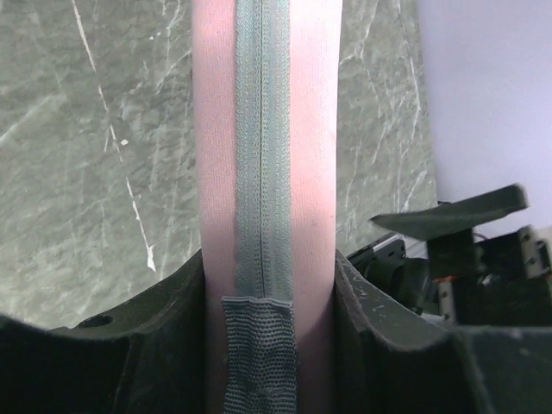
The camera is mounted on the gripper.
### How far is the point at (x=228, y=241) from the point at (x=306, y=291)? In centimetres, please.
2.5 cm

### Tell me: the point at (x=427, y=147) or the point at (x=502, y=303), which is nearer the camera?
the point at (x=502, y=303)

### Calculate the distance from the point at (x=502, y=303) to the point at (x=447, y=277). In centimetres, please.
5.1 cm

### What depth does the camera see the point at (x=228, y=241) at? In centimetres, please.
9.9 cm

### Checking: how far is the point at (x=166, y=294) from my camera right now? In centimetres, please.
9.4 cm

